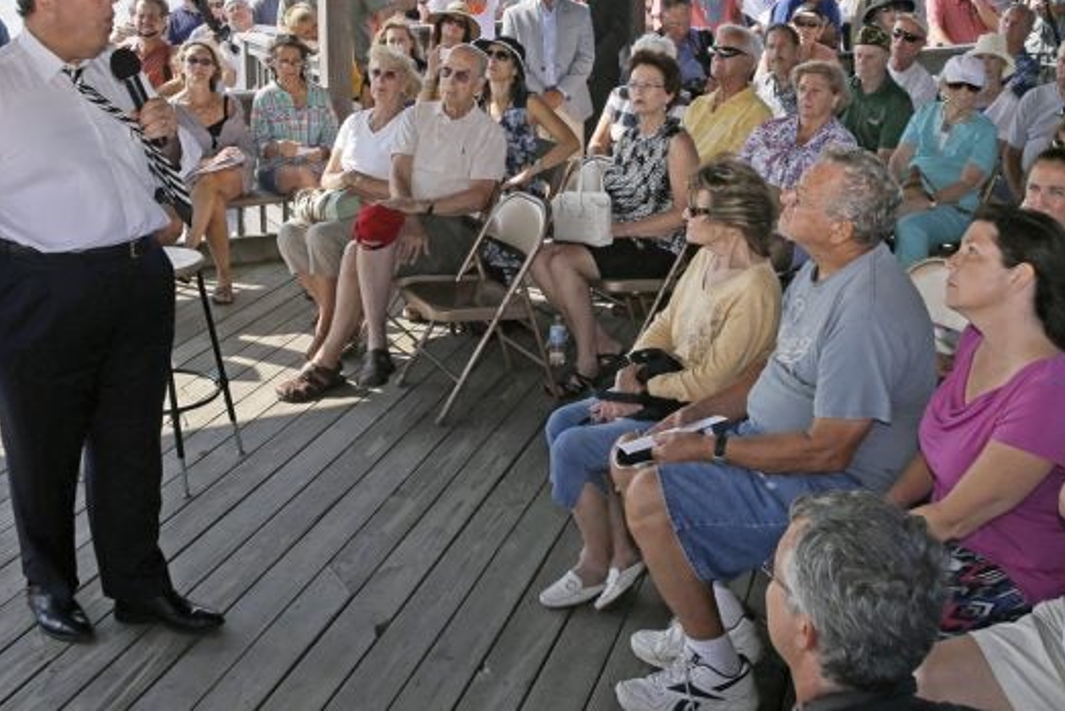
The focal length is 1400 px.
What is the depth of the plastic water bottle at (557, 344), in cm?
518.0
